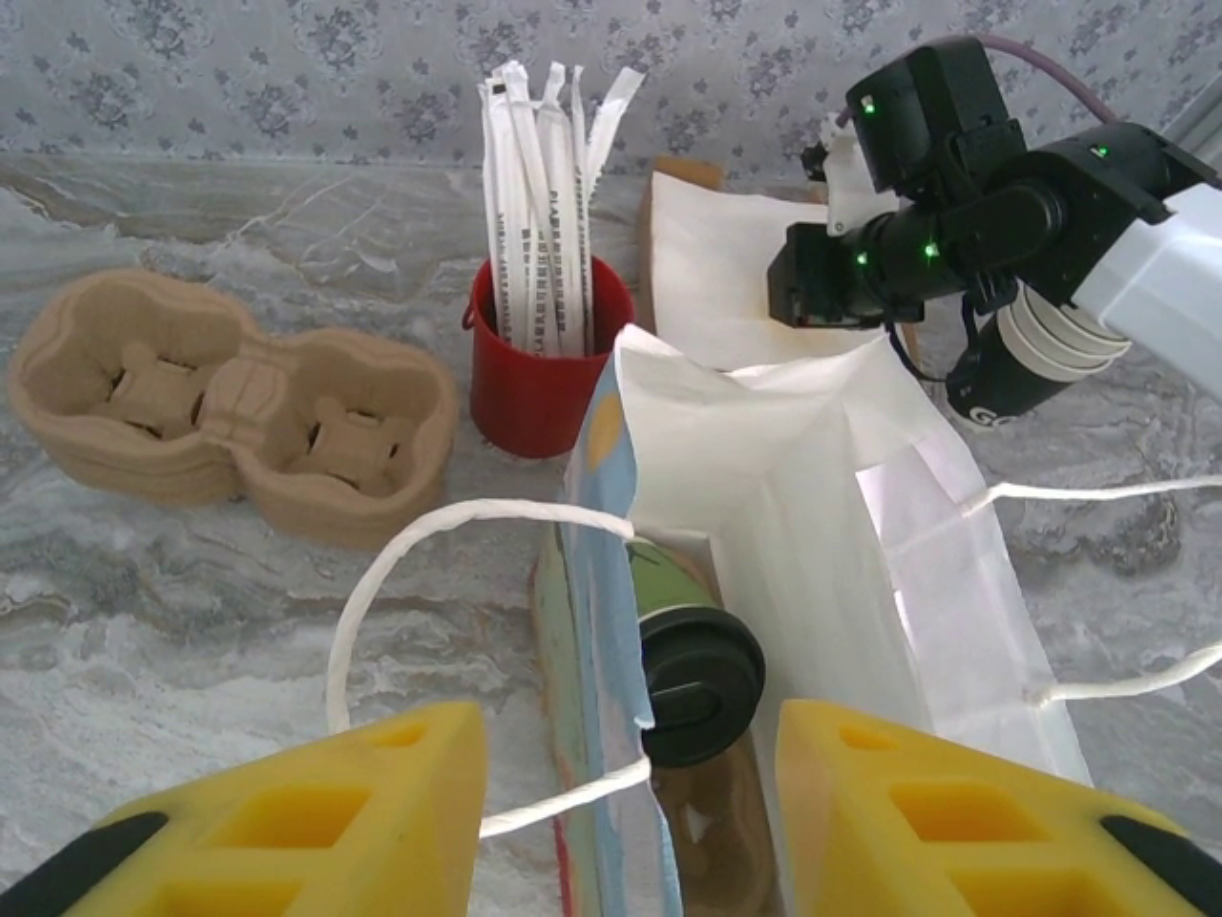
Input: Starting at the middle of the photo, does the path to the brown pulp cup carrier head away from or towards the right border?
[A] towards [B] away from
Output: B
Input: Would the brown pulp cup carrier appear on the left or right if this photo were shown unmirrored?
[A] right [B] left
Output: B
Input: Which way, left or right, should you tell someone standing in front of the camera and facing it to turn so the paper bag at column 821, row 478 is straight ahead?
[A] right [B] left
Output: B
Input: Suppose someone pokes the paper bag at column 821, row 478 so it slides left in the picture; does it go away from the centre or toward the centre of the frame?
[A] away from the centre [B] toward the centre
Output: B
